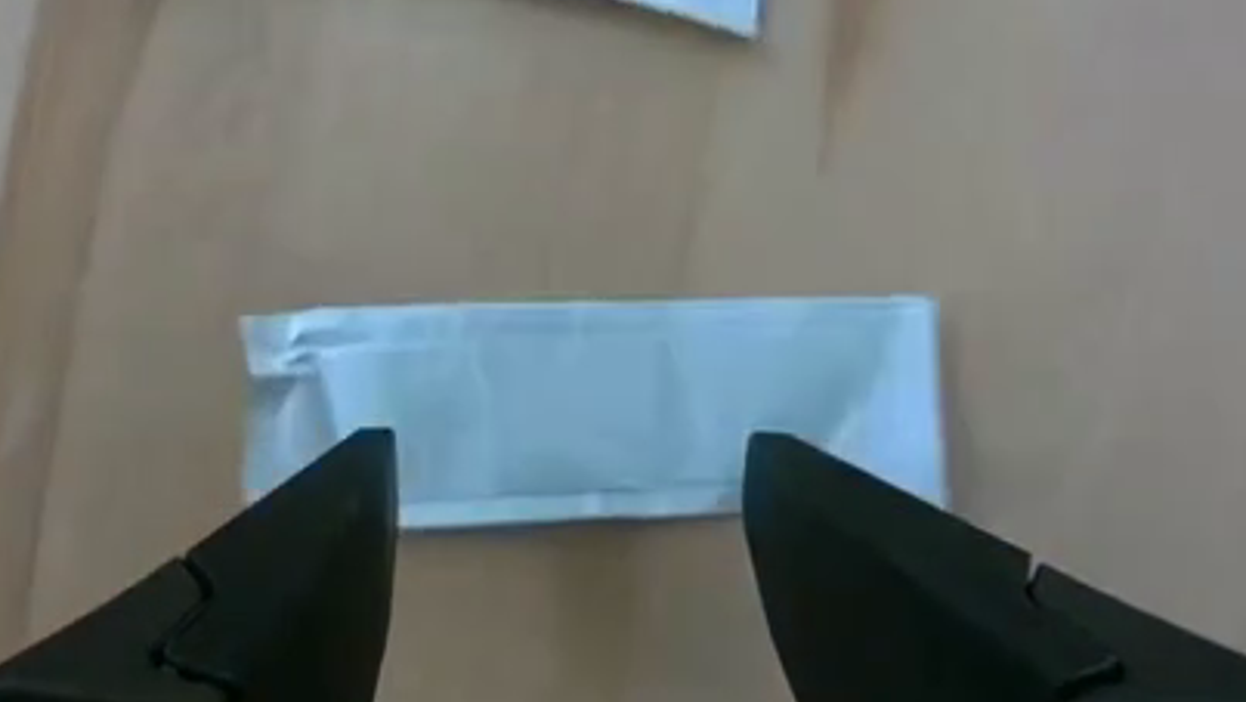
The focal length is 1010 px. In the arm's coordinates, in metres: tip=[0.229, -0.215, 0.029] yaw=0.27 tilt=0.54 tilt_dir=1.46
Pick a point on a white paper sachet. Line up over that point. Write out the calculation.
White paper sachet: pixel (570, 409)
Spot straight below the gripper: (524, 482)
Offset right in the image: about 0.006 m
Offset up in the image: about 0.009 m
Image right, in the arm's axes = (cos(yaw), sin(yaw)) = (cos(0.27), sin(0.27)) = (0.964, 0.267)
Image up, in the arm's axes = (-sin(yaw), cos(yaw)) = (-0.267, 0.964)
Move = offset right * image right + offset up * image up = 0.006 * (0.964, 0.267) + 0.009 * (-0.267, 0.964) = (0.003, 0.010) m
New position = tip + move = (0.229, -0.215) + (0.003, 0.010) = (0.232, -0.205) m
Length of the move = sqrt(0.003^2 + 0.010^2) = 0.010 m
Lined up before the move (within 0.02 m)? 0.010 < 0.02, so yes
